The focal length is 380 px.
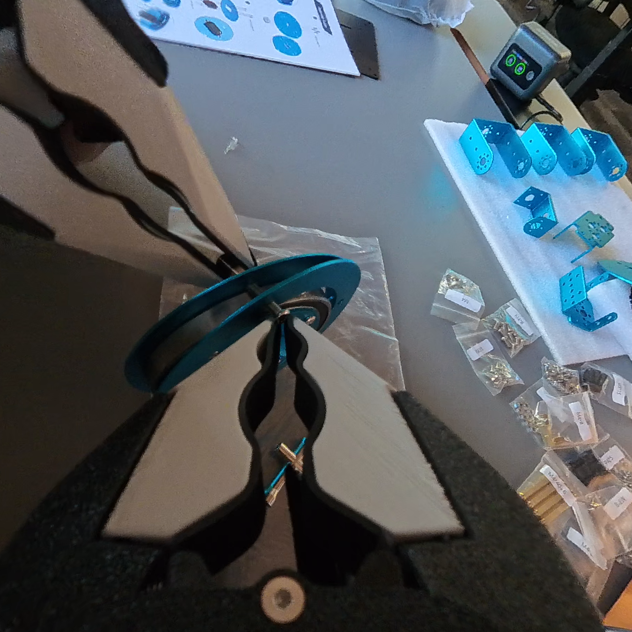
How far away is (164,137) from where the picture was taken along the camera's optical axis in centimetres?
12.8

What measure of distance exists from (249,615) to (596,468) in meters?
0.341

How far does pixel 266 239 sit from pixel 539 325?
0.257 meters

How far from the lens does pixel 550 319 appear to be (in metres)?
0.367

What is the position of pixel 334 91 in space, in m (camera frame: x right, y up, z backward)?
(0.017, 0.243, -0.450)

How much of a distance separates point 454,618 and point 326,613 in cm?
1.7

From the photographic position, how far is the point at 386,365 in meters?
0.283

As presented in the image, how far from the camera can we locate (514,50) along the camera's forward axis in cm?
57.8

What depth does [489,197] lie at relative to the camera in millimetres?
438

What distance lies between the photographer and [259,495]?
6.8cm

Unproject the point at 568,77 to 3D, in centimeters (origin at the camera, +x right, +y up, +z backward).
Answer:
(116.0, 109.2, -200.0)

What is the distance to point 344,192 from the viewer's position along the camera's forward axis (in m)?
0.368

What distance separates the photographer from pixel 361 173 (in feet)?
1.283

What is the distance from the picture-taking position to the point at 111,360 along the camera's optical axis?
21.5 centimetres

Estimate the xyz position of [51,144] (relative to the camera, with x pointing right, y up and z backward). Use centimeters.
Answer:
(-8.8, 5.6, -12.6)

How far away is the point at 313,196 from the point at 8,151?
0.256m

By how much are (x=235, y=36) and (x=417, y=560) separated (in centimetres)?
51.3
